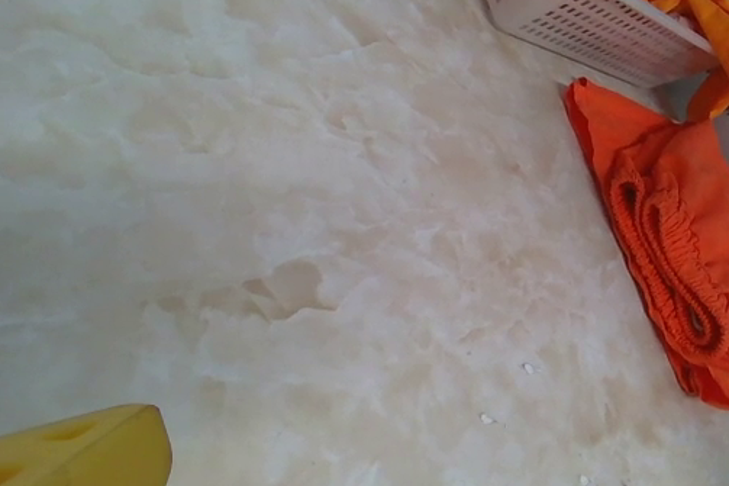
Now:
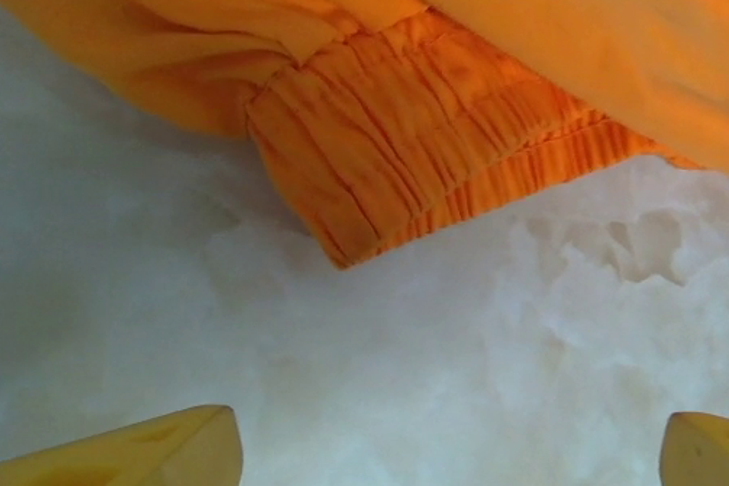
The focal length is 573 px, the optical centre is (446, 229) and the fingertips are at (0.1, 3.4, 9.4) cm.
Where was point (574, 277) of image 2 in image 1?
[219, 332]
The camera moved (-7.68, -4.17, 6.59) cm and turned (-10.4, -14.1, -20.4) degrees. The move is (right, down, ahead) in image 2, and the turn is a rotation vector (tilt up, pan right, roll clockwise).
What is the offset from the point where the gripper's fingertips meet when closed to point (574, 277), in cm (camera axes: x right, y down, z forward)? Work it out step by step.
Same point in image 1: (219, 332)
Lens distortion: small
Corrected for the turn = (219, 332) rotated by (10.4, 14.1, 20.4) degrees = (367, 170)
Disparity in x = 367 - 574 = -207 px
Pixels from centre = 367 - 446 = -79 px
Depth = (focal length * move right - pixels from centre * move ahead) / disparity = (573 * (-7.68) - (-79) * 6.59) / (-207) = (-4400.64 - (-520.61)) / (-207) = -3880.03 / (-207) = 18.7 cm
Right of the camera = (x - centre x) * depth / focal length = (574 - 446) * 18.7 / 573 = 4.2 cm
Down from the camera = (y - centre y) * depth / focal length = (277 - 229) * 18.7 / 573 = 1.6 cm
From the fingertips = (right, down, depth) - fingertips = (4.2, 1.6, 18.7) - (0.1, 3.4, 9.4) = (4.1, -1.8, 9.3) cm
Between the fingers? no
